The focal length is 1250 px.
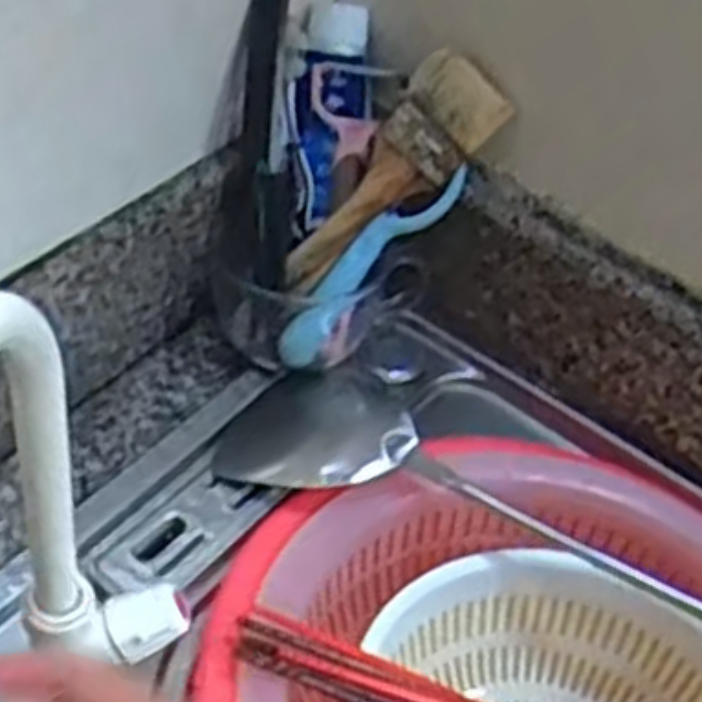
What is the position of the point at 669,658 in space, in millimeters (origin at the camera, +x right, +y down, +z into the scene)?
(169, 164, 666)

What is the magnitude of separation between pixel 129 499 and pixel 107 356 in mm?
95

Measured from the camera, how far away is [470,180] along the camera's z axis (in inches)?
28.38

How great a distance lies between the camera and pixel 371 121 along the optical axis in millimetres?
724

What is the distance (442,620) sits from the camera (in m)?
0.684

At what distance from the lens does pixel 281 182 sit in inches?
27.71

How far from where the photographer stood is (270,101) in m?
0.678

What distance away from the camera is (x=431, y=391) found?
737 millimetres

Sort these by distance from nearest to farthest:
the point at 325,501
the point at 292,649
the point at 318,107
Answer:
the point at 292,649
the point at 325,501
the point at 318,107

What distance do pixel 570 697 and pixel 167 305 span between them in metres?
0.318

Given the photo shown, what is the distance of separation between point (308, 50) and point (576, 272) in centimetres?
19.6

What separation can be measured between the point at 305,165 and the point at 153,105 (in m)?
0.107

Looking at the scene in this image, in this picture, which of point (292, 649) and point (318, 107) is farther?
point (318, 107)

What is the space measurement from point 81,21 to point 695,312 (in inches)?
13.73

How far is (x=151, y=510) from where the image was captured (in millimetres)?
639

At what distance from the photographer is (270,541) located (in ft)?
2.050

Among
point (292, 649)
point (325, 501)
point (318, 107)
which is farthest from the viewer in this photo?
point (318, 107)

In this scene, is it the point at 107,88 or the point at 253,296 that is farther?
the point at 253,296

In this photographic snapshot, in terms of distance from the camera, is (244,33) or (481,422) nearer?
(244,33)

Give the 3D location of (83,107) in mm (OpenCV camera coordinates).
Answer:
(-128, -116, 594)

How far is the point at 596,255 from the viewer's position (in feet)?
2.287

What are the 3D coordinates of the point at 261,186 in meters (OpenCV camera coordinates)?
(-0.051, -0.093, 0.703)

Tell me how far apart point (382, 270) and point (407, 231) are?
0.026 meters
